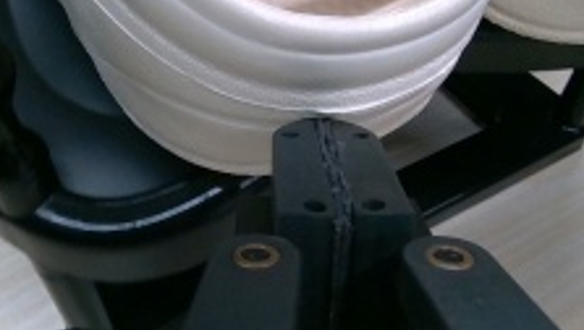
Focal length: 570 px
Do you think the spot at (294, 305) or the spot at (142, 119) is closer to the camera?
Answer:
The spot at (294, 305).
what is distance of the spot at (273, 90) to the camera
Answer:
Approx. 4.0 inches.
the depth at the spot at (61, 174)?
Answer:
Approx. 5.6 inches.
